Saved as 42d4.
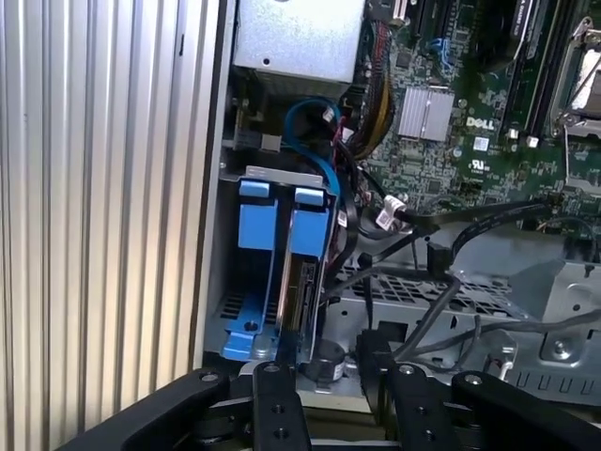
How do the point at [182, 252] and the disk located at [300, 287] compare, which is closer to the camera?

the disk located at [300, 287]

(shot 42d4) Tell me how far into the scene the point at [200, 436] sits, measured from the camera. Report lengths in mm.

100 millimetres

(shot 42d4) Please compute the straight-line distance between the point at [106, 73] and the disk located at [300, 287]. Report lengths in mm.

277 millimetres

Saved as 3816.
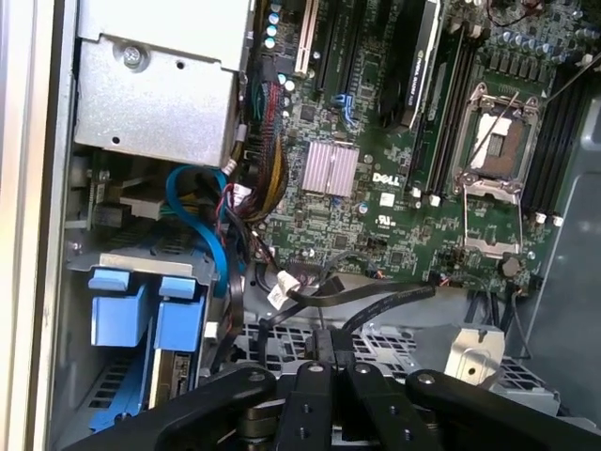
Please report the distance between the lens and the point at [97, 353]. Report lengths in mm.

250 millimetres

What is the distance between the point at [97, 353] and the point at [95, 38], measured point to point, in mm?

198 millimetres

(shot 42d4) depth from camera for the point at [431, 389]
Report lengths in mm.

100 millimetres

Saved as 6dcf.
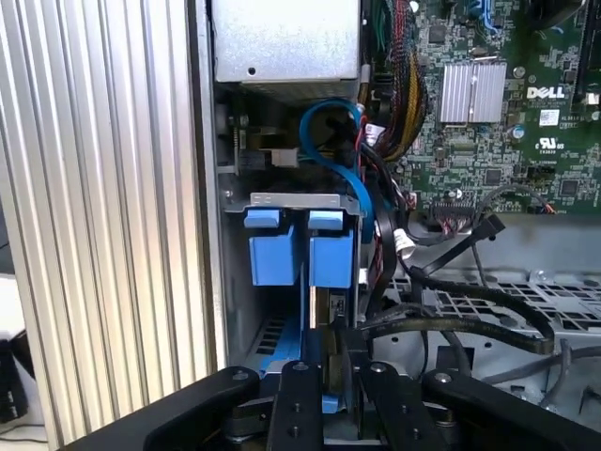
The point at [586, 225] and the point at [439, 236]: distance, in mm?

124 millimetres

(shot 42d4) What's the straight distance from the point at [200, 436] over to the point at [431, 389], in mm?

64 millimetres

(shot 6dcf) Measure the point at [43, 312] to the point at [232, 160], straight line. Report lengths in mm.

343 millimetres

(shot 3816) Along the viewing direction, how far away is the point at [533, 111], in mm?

342 millimetres

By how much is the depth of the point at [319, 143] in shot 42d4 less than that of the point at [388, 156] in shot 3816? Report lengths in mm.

52 millimetres

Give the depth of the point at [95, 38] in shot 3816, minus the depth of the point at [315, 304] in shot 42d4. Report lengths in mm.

-89 millimetres

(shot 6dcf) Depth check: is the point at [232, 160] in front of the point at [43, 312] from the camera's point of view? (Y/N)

Y

